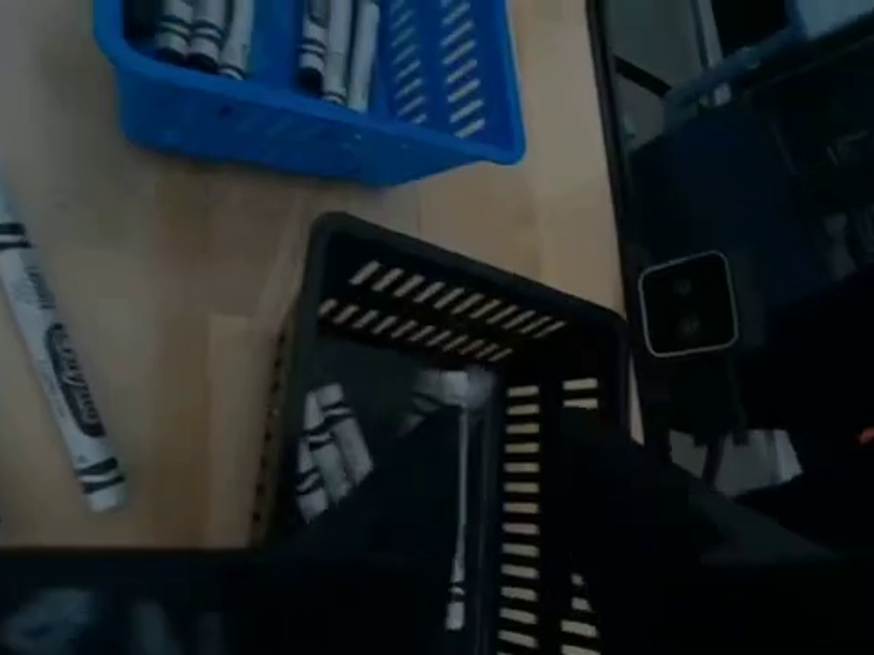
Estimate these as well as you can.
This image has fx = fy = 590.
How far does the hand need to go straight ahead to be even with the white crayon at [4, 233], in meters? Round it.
0.04 meters
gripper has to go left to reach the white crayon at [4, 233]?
yes
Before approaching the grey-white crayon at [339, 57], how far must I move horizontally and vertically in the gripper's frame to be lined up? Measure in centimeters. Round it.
left 5 centimeters, up 8 centimeters
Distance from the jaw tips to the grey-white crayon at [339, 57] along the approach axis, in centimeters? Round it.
13 centimeters
